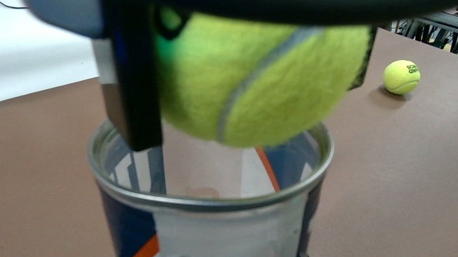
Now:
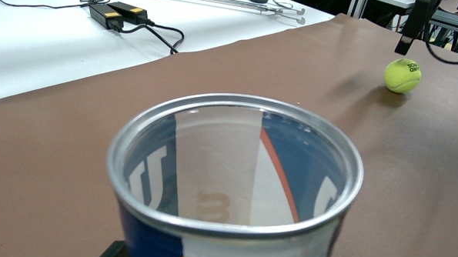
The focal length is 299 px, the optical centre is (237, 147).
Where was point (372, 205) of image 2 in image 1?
[372, 207]
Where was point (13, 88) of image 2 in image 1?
[13, 91]
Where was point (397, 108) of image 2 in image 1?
[396, 109]
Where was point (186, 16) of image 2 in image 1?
hidden
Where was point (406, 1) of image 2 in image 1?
hidden
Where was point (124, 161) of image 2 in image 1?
moved
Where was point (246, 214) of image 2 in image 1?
hidden
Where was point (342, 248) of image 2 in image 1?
[342, 250]
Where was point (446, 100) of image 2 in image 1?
[445, 101]
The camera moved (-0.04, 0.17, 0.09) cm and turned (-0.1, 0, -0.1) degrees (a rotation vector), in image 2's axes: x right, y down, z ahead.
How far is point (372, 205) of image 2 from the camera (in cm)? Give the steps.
In image 1: (372, 207)
Lens distortion: small
With the camera's turn undone = (372, 207) rotated by (0.1, 0, 0.1) degrees = (372, 207)
Disparity in y = 207 - 205 = 2 px, too small to triangulate
Depth ≈ 35.9 cm
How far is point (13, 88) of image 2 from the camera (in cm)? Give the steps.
In image 1: (13, 91)
Lens distortion: small
With the camera's turn undone = (13, 91) rotated by (0.1, 0, 0.1) degrees = (13, 90)
Disparity in y = 90 - 88 = 2 px, too small to triangulate
Depth ≈ 47.9 cm
